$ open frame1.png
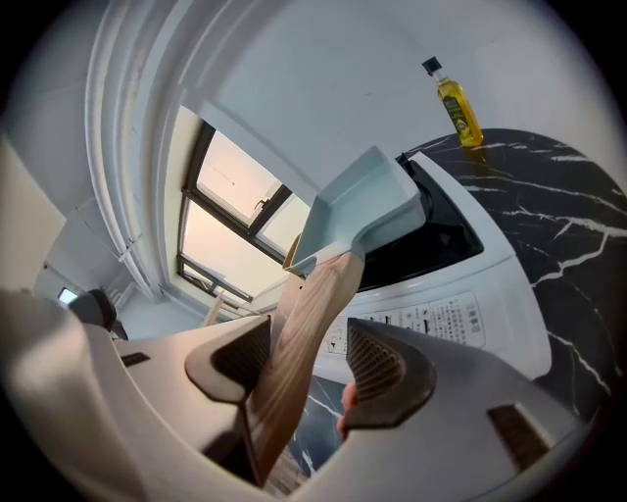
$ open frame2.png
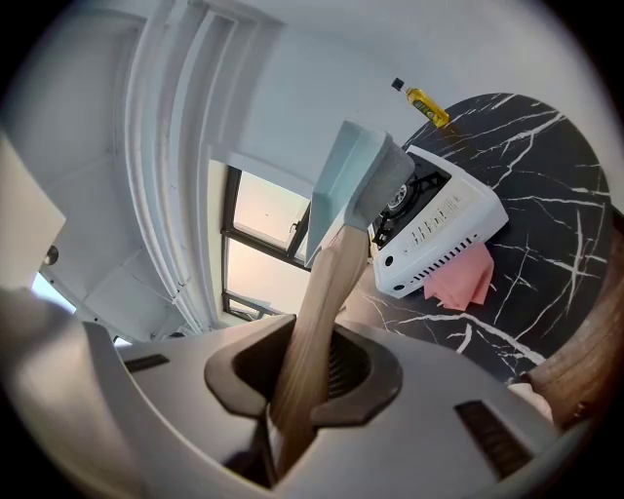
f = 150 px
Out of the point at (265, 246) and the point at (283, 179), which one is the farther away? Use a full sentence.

Of the pair the point at (265, 246) and the point at (283, 179), the one farther out is the point at (265, 246).

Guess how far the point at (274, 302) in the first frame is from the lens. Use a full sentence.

The depth of the point at (274, 302) in the first frame is 2.15 meters.

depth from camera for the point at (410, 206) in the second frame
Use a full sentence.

From where the picture was taken, the point at (410, 206) in the second frame is about 0.28 meters away.

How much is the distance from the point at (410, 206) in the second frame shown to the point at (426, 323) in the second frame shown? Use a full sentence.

The actual distance between the point at (410, 206) in the second frame shown and the point at (426, 323) in the second frame shown is close to 0.24 meters.

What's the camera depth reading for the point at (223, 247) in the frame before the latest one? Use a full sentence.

The photo places the point at (223, 247) in the frame before the latest one at a depth of 1.92 meters.

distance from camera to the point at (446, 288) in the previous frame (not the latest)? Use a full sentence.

The distance from the camera to the point at (446, 288) in the previous frame (not the latest) is 0.09 meters.

